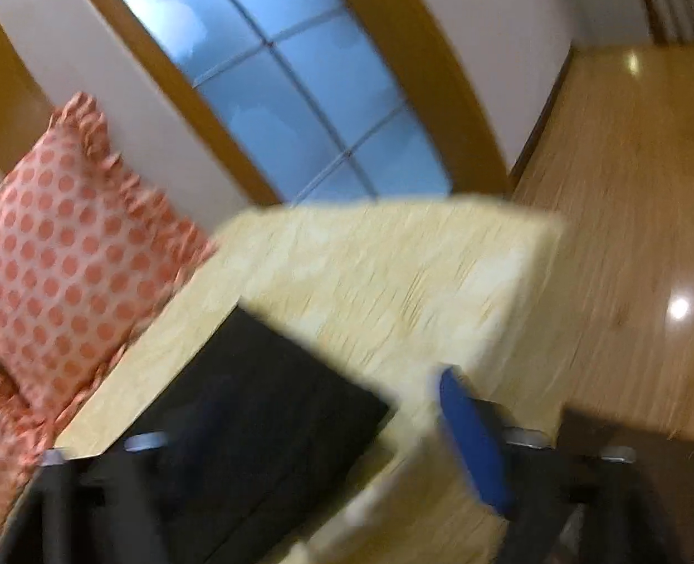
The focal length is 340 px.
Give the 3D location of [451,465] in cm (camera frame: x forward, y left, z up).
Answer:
(12.3, -4.4, -7.5)

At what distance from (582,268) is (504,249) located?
1.091 metres

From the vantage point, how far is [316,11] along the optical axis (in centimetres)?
105.1

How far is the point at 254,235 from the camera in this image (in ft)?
1.328

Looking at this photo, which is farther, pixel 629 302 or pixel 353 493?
pixel 629 302

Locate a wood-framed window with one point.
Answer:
(276, 65)

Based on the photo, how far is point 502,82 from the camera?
4.423 ft

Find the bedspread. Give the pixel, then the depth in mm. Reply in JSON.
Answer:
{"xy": [393, 283], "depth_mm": 196}

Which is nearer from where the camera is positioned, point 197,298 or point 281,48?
point 197,298

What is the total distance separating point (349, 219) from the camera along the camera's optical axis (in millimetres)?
288

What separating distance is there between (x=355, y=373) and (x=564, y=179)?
5.393ft

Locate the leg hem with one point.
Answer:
[276, 394]

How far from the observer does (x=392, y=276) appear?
0.200 meters

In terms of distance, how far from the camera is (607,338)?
0.762 meters

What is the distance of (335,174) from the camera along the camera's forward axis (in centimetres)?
122.0

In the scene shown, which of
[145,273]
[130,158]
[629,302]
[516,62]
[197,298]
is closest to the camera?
[197,298]

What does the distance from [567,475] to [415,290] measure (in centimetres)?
12.7

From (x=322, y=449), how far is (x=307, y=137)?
45.60 inches

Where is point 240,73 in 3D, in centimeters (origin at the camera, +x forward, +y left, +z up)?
(94.2, 34.3, 68.1)

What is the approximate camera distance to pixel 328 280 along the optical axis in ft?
0.772
